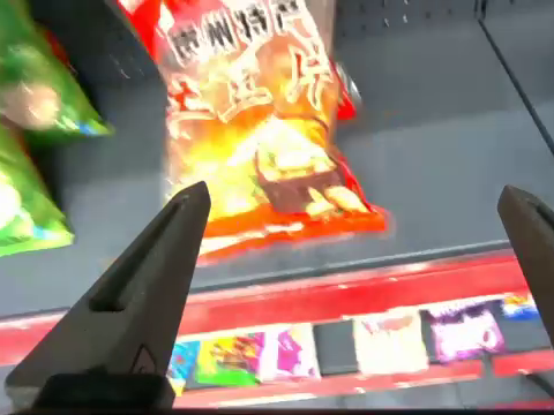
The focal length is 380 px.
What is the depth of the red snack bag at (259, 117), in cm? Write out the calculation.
Real size ≈ 13.8 cm
Endpoints: (169, 133), (337, 104)
Apparent size = √((337 - 169)² + (133 - 104)²) = 170 px
Distance = focal length · real size / apparent size = 380 · 13.8 / 170 = 30.8 cm
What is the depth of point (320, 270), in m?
0.295
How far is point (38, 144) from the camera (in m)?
0.429
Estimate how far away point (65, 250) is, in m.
0.352
